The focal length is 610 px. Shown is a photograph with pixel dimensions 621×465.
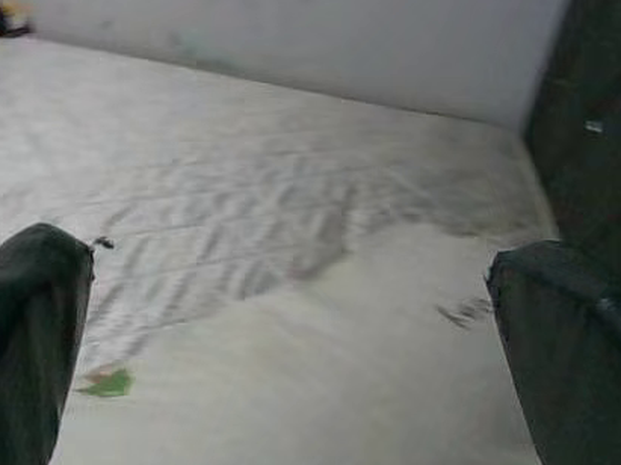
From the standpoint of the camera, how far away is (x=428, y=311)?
1.720 feet

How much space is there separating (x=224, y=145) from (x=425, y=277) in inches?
25.91

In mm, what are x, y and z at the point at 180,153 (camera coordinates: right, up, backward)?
(-235, 143, -1095)

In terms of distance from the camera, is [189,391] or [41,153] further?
[41,153]

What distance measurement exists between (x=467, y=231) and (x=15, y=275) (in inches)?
38.58

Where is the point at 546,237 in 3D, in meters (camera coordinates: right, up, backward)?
(0.384, -0.009, -1.058)

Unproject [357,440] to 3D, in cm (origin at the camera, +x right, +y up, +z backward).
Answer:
(2.9, -13.3, -39.9)

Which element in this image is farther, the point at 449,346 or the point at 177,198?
the point at 177,198

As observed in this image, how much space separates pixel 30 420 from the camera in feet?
0.239

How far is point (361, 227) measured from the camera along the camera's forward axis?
974mm

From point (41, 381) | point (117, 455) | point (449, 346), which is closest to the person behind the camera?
point (41, 381)

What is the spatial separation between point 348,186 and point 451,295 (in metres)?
0.552

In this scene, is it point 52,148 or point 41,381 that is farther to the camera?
point 52,148

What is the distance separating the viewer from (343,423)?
40.9 centimetres

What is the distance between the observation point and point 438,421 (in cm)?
42.4

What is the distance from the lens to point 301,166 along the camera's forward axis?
1.124m

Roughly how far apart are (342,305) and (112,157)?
2.160 ft

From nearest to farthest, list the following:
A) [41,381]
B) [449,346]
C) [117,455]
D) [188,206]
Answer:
1. [41,381]
2. [117,455]
3. [449,346]
4. [188,206]

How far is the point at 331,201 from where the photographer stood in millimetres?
1027

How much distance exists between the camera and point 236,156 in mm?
1119

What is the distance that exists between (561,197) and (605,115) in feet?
0.510

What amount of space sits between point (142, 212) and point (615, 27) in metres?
0.779

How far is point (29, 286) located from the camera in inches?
2.84
